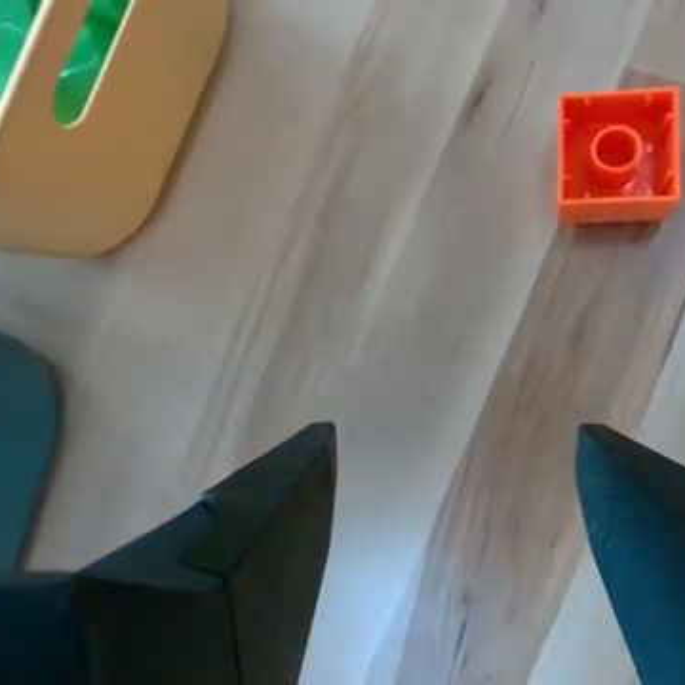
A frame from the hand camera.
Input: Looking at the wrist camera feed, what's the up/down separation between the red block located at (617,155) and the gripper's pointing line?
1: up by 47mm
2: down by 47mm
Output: 1
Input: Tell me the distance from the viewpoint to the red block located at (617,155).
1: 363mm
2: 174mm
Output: 2
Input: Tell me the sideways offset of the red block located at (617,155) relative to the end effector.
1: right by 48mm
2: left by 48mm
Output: 1
